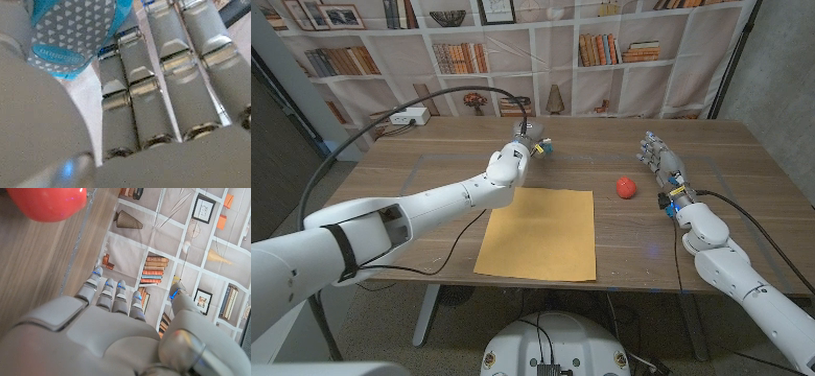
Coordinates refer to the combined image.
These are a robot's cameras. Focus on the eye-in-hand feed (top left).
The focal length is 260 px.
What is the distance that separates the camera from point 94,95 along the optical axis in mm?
467

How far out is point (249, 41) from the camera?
377 millimetres

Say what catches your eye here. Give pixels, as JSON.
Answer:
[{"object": "phone", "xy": [76, 0]}]

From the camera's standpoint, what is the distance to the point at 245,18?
376mm

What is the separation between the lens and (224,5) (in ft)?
1.25

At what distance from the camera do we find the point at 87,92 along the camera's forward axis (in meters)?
0.47

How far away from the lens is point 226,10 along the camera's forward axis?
1.246ft
